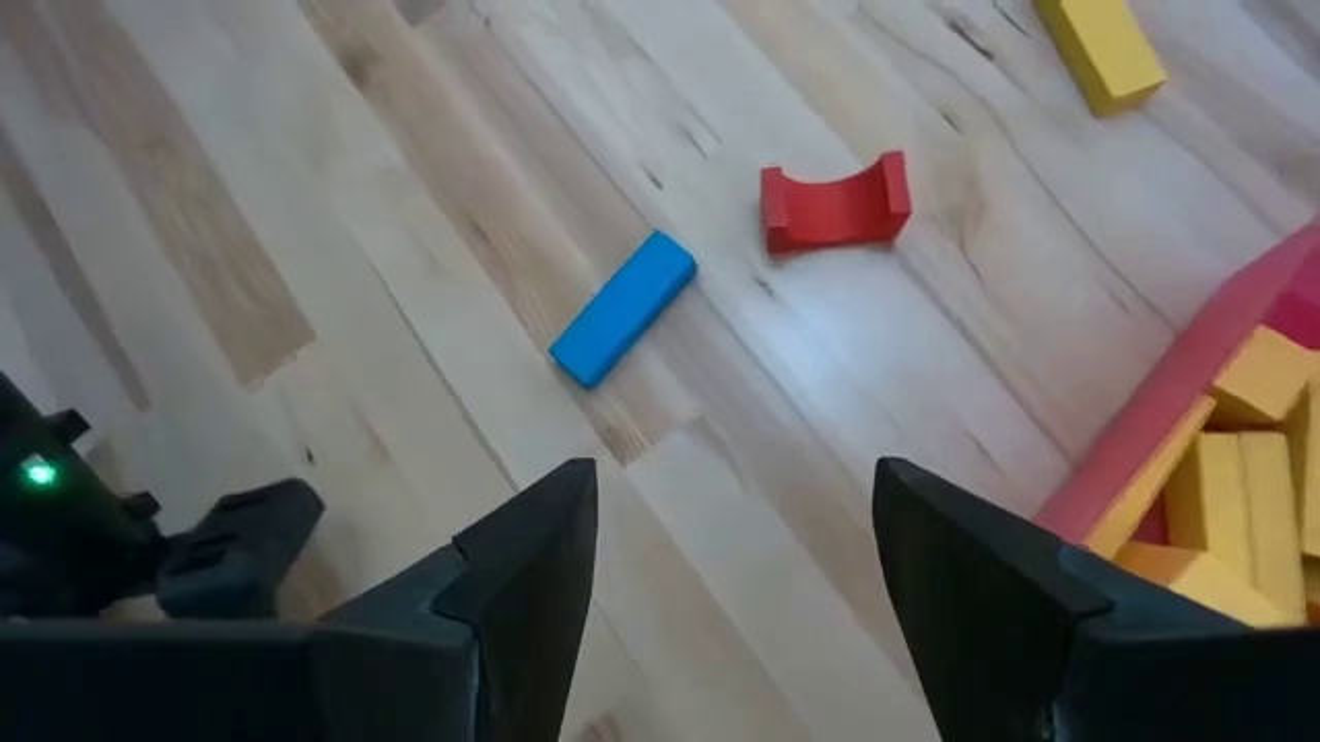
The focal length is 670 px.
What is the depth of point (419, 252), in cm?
33.5
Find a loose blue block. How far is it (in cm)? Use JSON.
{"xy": [623, 304], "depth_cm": 30.2}
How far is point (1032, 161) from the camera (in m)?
0.305
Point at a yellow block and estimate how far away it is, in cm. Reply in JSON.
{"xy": [1098, 46], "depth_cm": 29.6}
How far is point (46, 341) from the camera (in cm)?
35.3
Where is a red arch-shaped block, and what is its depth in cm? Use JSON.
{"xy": [834, 203], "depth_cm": 30.2}
